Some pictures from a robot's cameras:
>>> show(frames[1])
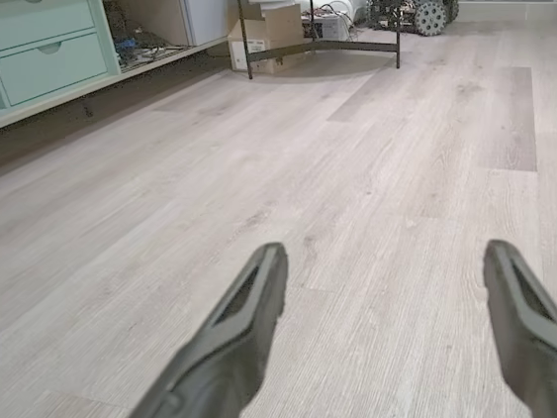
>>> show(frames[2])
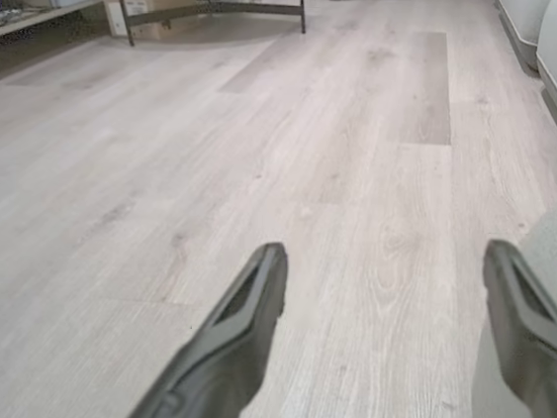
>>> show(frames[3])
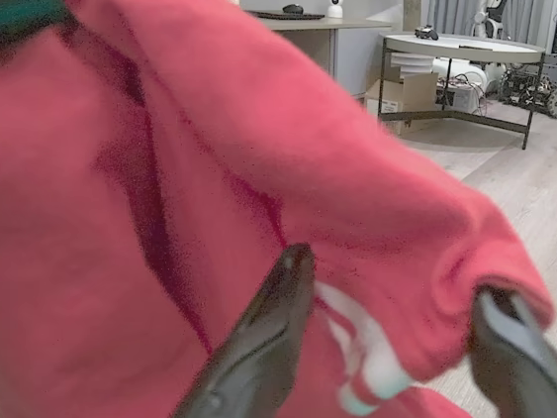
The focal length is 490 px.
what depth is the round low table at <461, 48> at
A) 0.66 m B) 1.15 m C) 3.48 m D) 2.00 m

D) 2.00 m

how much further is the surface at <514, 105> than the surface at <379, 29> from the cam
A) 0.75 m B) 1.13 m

A) 0.75 m

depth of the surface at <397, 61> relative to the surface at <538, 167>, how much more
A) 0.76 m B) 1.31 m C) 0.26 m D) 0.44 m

D) 0.44 m

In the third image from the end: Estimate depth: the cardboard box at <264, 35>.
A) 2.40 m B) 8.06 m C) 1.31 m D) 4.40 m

A) 2.40 m

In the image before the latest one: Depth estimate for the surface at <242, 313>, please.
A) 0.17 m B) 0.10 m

B) 0.10 m

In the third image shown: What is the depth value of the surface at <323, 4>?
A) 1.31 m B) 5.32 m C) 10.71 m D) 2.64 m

D) 2.64 m

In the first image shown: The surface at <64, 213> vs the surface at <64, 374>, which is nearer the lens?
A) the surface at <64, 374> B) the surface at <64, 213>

A) the surface at <64, 374>

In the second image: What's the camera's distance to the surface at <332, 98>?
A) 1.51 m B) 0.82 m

A) 1.51 m

